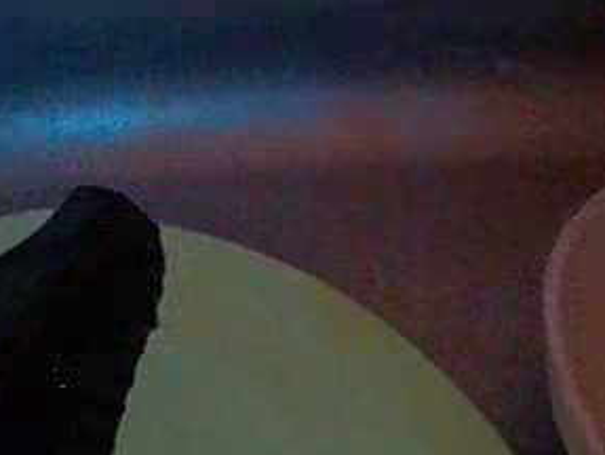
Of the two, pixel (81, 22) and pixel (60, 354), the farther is pixel (81, 22).
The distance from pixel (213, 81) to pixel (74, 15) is 48mm.
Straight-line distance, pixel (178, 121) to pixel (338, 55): 60mm.
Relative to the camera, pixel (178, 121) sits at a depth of 293mm.
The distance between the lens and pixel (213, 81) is 287mm.
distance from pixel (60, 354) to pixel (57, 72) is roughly 222mm
